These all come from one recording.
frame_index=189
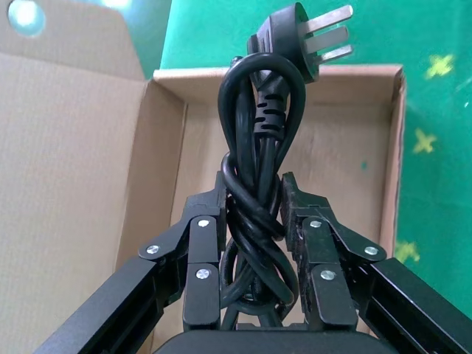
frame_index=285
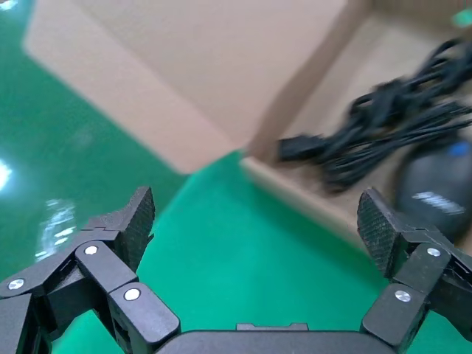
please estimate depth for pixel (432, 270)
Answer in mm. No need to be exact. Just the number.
93

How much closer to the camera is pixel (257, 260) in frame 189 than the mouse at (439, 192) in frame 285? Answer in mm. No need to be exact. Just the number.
94

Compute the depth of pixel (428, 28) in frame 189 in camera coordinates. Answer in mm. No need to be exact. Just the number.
236

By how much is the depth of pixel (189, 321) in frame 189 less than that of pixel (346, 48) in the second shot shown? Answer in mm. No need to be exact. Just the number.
233

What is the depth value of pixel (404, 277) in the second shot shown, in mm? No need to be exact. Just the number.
90

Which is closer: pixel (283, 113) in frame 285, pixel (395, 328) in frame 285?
pixel (395, 328) in frame 285

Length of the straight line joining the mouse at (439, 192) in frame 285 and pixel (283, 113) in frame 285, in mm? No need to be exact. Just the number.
135

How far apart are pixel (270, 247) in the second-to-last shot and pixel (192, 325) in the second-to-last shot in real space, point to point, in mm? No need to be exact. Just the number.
64

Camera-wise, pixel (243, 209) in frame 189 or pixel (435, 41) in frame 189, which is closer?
pixel (243, 209) in frame 189

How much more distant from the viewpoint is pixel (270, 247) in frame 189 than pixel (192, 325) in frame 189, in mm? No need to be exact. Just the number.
59

